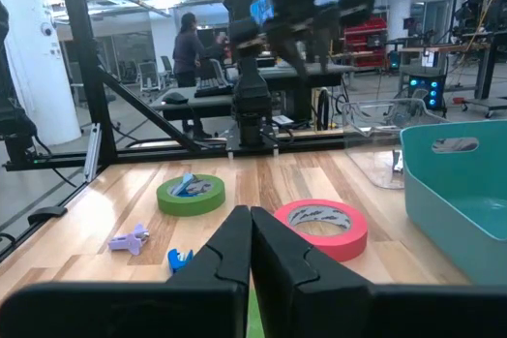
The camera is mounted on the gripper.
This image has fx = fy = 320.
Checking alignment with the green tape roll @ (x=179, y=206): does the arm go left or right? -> left
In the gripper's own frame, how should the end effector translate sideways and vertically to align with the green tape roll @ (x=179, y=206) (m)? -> left 0.078 metres / down 0.185 metres
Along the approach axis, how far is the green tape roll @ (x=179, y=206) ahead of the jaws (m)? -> about 0.354 metres
